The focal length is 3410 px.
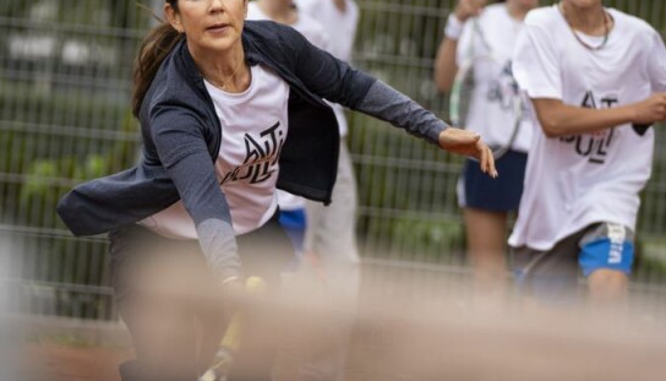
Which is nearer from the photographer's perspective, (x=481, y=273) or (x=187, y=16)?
(x=187, y=16)

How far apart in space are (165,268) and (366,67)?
8117 mm

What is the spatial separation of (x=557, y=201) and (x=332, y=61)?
2802 mm

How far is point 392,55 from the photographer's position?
56.6 ft

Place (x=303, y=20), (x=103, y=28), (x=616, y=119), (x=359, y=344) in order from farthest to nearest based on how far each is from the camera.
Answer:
1. (x=103, y=28)
2. (x=303, y=20)
3. (x=616, y=119)
4. (x=359, y=344)

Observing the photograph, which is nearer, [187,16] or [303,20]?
[187,16]

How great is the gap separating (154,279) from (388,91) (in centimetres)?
79

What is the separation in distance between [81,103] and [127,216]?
902 centimetres

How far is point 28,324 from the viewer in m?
3.78

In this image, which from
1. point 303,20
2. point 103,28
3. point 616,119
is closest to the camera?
point 616,119

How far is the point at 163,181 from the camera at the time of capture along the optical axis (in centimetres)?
836

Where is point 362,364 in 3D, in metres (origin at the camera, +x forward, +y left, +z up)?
(6.18, -0.05, -0.32)

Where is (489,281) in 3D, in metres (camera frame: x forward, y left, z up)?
(15.32, -0.70, -0.41)

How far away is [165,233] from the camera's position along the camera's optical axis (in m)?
8.82

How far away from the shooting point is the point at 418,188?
57.3 ft

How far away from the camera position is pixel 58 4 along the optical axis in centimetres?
1736

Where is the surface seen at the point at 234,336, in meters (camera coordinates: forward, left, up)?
(6.51, 0.19, -0.28)

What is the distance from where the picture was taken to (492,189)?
1499 cm

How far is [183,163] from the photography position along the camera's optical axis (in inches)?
308

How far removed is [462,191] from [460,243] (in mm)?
2006

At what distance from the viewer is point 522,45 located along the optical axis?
38.6ft

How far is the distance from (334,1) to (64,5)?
97.2 inches

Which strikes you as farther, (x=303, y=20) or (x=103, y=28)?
(x=103, y=28)
